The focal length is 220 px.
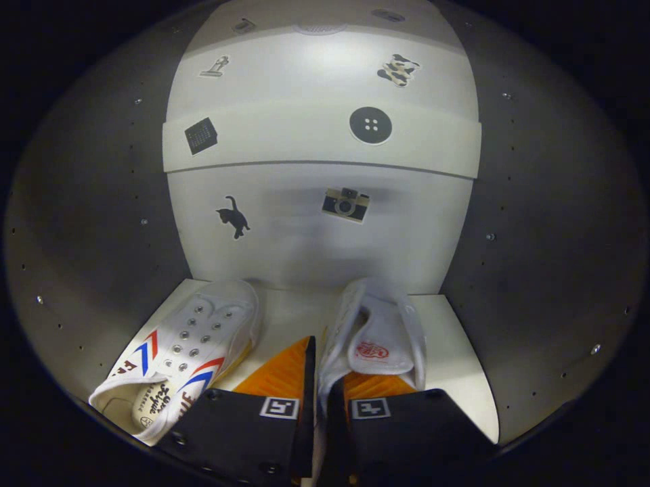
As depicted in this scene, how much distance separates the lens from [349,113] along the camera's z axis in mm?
173

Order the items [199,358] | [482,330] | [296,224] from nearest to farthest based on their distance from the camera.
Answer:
[199,358] < [482,330] < [296,224]

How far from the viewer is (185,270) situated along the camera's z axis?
25.9 centimetres

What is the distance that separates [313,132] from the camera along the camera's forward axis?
18.3 cm

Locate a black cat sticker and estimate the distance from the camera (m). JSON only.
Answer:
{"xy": [235, 217], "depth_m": 0.228}

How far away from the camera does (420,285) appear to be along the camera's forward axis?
261 mm

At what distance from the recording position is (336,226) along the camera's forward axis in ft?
0.75

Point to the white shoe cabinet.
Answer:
[94, 203]

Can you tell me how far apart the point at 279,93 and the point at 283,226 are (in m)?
0.16

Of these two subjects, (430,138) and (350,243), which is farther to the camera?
(350,243)

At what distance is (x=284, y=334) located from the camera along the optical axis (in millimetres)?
189

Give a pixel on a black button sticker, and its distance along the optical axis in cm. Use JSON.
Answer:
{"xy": [370, 125], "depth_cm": 17.7}

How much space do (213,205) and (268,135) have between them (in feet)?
0.34

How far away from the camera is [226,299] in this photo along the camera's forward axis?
0.20 metres

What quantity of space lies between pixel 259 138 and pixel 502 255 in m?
0.25

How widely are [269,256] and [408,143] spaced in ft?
0.67

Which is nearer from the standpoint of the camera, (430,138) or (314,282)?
(430,138)

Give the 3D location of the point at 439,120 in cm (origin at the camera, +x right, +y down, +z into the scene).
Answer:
(11.1, -14.2, 16.5)

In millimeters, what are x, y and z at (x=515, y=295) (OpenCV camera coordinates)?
(151, 45, 122)

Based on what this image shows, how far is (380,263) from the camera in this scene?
24.7 cm

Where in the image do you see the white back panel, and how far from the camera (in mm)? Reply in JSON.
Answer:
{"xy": [296, 250], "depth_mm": 244}
